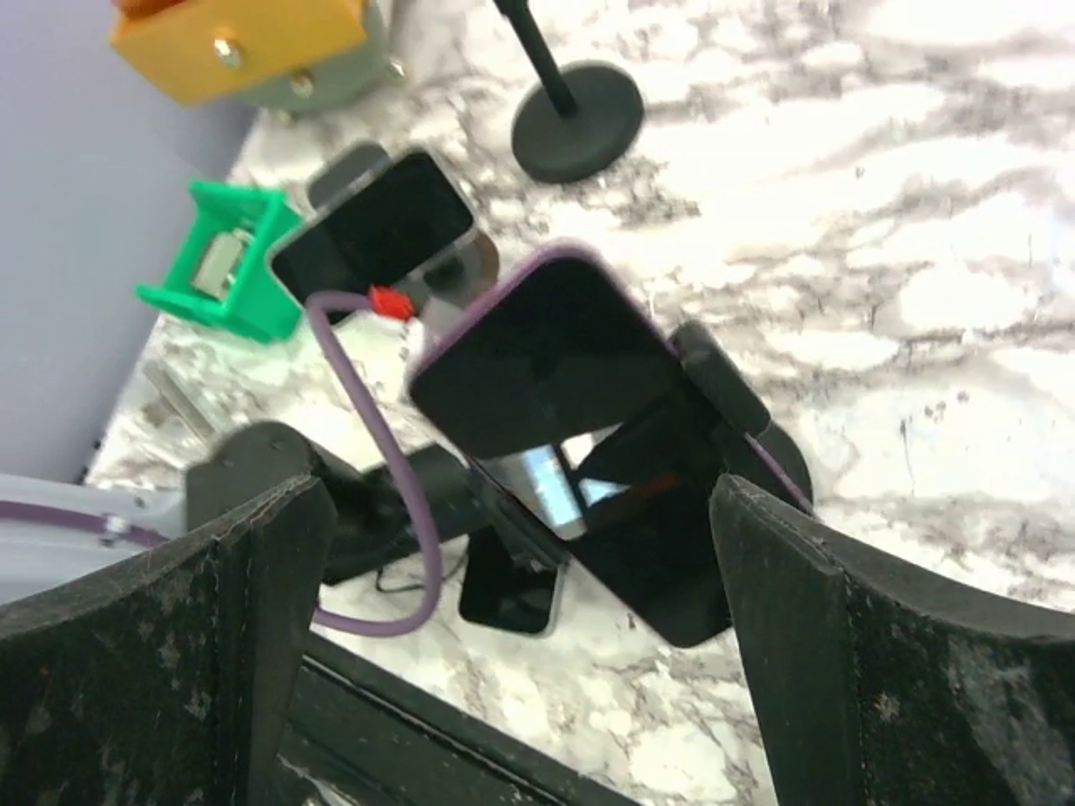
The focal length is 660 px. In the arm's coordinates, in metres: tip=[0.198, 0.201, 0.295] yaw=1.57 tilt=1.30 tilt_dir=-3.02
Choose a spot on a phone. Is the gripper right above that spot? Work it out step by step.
Phone: pixel (553, 353)
Spot straight below the gripper: (727, 610)
Error right in the picture ~ -0.008 m
Error up in the picture ~ 0.058 m
Picture right, in the arm's axes = (cos(yaw), sin(yaw)) = (cos(1.57), sin(1.57)) = (0.001, 1.000)
Picture up, in the arm's axes = (-sin(yaw), cos(yaw)) = (-1.000, 0.001)
Move = error right * picture right + error up * picture up = -0.008 * (0.001, 1.000) + 0.058 * (-1.000, 0.001) = (-0.058, -0.008) m
Goal = tip + move = (0.198, 0.201) + (-0.058, -0.008) = (0.140, 0.193) m
Distance to move = sqrt((-0.058)**2 + (-0.008)**2) = 0.059 m
Lined up (within 0.02 m)? 0.059 >= 0.02, so no
